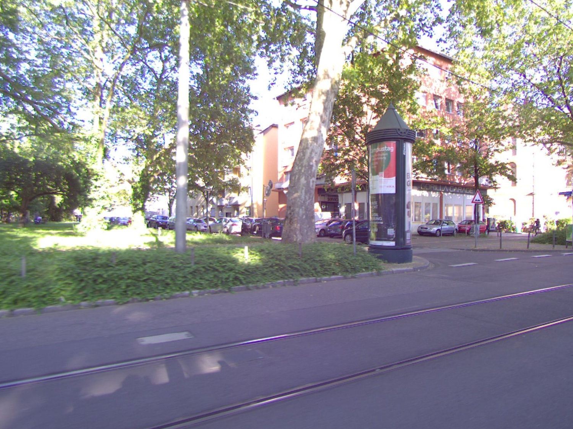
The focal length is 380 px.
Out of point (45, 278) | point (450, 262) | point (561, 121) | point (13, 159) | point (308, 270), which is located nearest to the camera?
point (45, 278)

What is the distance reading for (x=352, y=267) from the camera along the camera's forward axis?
10571 mm

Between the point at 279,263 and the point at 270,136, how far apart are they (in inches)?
1808

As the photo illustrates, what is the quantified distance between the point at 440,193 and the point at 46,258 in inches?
1348

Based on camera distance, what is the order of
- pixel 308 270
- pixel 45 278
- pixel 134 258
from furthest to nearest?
1. pixel 308 270
2. pixel 134 258
3. pixel 45 278

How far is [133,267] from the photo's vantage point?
7769 millimetres

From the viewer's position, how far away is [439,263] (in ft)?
41.0

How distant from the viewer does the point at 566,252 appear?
1585 centimetres

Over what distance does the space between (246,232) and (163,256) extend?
1408 centimetres

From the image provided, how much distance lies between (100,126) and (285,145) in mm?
22942

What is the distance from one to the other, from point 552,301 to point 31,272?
949 cm

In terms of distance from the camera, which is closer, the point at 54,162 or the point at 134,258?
the point at 134,258

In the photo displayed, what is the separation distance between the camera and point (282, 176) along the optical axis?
153ft

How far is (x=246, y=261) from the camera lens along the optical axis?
915cm

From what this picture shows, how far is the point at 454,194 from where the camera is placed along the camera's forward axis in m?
36.9

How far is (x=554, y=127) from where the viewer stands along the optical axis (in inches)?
1124

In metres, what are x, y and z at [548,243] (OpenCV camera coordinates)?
(13.98, 1.52, 20.00)

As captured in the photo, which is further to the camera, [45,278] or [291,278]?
[291,278]

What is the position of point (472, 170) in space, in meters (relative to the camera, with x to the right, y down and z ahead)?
(15.87, -3.66, 32.10)

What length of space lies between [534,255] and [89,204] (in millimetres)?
27010

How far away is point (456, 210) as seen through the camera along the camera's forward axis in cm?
4174

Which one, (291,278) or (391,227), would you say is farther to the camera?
(391,227)

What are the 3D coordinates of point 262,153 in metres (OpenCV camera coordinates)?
(-3.43, -8.32, 53.17)
